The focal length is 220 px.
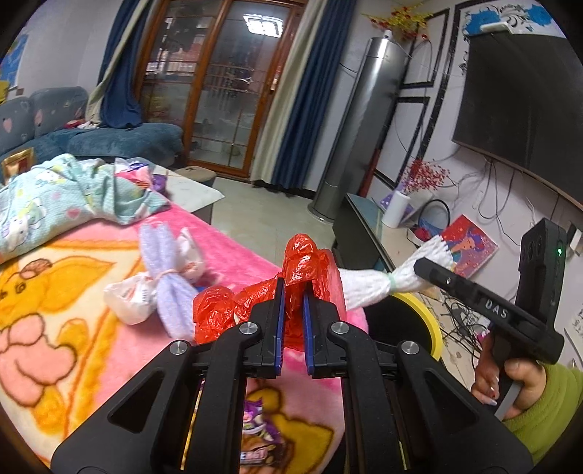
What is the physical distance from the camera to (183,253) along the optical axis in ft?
0.877

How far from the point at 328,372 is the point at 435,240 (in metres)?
0.182

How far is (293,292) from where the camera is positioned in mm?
108

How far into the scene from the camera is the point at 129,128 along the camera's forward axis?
147.4 cm

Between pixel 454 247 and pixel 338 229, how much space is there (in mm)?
781

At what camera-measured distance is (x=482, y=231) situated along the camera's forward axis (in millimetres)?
731

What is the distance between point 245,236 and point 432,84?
5.825 feet

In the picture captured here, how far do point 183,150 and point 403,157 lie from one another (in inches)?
83.73

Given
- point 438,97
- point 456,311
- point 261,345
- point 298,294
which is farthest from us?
point 438,97

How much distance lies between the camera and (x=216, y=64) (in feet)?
5.914

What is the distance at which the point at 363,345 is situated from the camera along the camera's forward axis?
68 mm

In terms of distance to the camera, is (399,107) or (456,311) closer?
(456,311)

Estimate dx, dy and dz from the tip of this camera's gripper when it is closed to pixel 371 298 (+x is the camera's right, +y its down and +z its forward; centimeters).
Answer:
(7.3, 2.5, 5.7)

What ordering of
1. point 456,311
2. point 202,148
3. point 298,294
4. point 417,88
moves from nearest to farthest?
1. point 298,294
2. point 456,311
3. point 417,88
4. point 202,148

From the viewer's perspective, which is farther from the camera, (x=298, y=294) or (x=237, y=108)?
(x=237, y=108)

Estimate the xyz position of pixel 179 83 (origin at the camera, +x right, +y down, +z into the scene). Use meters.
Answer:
(-1.234, -1.634, 1.840)

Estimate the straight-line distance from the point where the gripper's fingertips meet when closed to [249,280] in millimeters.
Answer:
243

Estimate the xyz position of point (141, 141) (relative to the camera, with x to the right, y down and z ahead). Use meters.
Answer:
(-1.125, -0.679, 1.306)

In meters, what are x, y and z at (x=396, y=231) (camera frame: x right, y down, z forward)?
(0.572, -0.005, 1.121)

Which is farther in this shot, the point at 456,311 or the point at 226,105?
the point at 226,105

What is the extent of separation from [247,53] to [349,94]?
3.892ft

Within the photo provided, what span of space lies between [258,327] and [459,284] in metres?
0.159

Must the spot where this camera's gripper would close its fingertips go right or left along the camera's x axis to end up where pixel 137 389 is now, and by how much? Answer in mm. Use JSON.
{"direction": "left", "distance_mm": 46}

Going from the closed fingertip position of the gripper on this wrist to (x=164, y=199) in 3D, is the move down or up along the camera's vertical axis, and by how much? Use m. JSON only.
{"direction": "up", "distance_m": 0.108}

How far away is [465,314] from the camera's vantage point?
0.617 m

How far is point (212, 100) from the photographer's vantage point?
2.020 metres

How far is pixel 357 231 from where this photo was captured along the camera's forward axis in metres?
1.171
